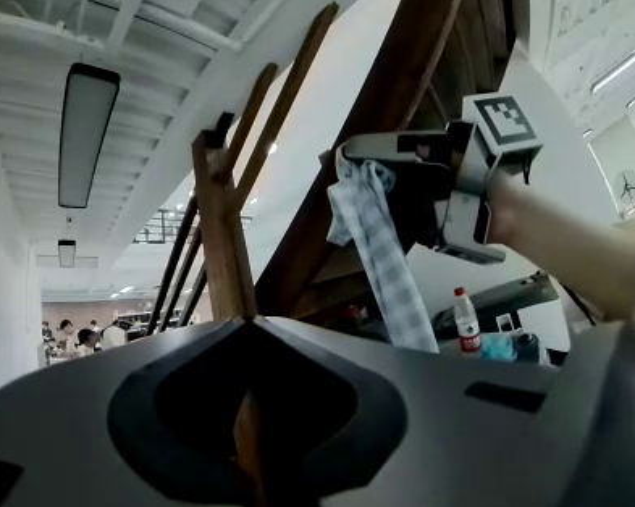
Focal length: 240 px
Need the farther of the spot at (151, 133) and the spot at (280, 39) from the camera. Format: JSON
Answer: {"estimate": "spot at (151, 133)"}
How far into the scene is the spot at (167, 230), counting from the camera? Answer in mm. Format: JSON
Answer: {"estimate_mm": 4457}
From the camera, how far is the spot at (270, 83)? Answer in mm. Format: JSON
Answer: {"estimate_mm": 893}
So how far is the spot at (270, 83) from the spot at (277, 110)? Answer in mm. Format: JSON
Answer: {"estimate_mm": 195}
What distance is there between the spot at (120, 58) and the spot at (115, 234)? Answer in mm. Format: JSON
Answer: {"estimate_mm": 2480}
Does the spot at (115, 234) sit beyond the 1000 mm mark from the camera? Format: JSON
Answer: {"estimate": true}
